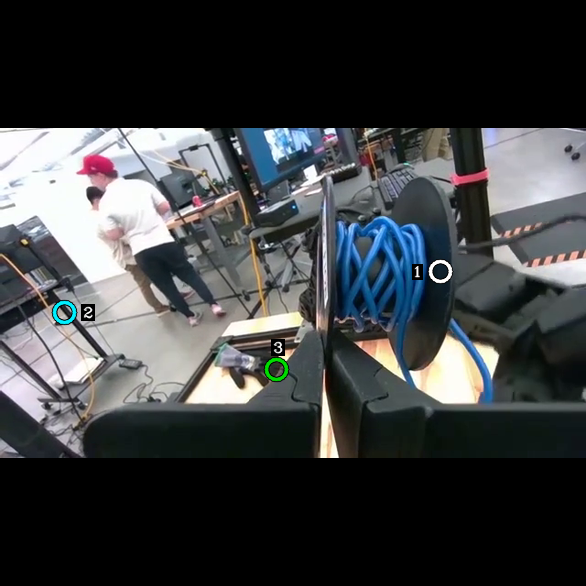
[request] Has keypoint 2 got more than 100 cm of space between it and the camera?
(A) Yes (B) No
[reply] A
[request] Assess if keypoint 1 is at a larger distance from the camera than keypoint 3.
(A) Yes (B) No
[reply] B
